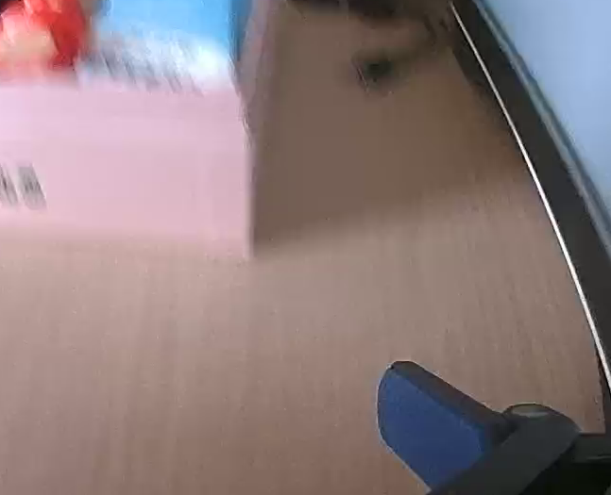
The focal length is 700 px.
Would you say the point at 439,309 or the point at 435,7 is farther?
the point at 435,7

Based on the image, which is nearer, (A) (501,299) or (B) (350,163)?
(A) (501,299)

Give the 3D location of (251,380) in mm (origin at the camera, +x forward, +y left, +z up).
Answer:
(216, 16, -41)

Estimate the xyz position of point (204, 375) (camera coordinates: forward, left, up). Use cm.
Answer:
(21.5, 3.1, -4.0)

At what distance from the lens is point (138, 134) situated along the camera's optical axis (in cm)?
22.1

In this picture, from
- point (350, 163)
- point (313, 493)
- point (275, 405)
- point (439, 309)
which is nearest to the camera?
point (313, 493)

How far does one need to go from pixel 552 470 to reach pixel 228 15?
0.23m

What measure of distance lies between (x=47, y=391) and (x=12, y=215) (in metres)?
0.08

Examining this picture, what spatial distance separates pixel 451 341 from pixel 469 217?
0.224 feet

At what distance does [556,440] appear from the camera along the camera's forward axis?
0.286ft

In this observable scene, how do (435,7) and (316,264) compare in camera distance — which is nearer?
(316,264)

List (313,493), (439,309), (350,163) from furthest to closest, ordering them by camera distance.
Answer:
1. (350,163)
2. (439,309)
3. (313,493)

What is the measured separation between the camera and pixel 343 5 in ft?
1.44

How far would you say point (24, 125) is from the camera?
8.67 inches

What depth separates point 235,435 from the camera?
200 mm

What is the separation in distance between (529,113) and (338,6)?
18.8 cm

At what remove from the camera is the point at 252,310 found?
23.7 cm

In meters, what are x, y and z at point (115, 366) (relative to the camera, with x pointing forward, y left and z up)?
(0.214, 0.059, -0.038)

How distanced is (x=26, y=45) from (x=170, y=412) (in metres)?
0.15

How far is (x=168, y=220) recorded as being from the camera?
24.3 cm

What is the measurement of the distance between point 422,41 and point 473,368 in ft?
0.80

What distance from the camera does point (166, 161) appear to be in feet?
0.75

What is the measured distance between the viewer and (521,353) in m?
0.23
